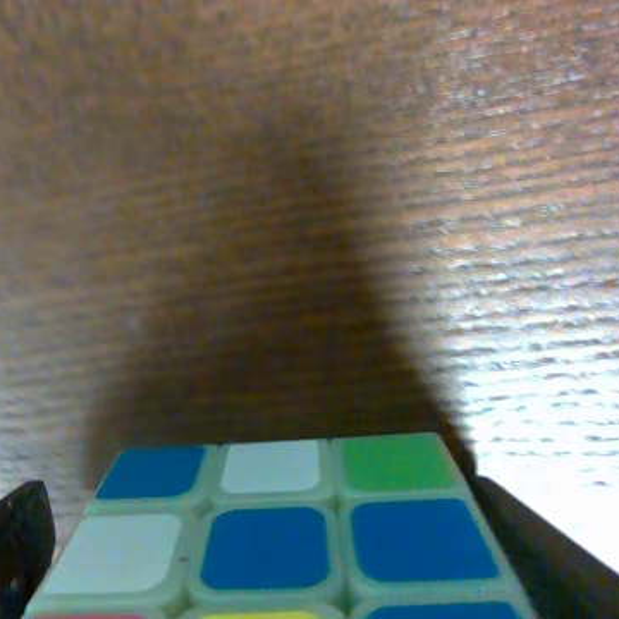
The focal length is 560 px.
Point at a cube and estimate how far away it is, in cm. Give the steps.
Pixel: (269, 552)
Edges: (195, 558), (338, 553)
Apparent size = sqrt((338 - 195)**2 + (558 - 553)**2) = 143 px
Physical size ~ 1.8 cm
Depth = focal length * physical size / apparent size = 560 * 1.8 / 143 = 7.0 cm
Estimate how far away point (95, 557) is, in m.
0.071
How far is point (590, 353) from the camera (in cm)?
8.9
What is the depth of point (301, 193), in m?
0.087
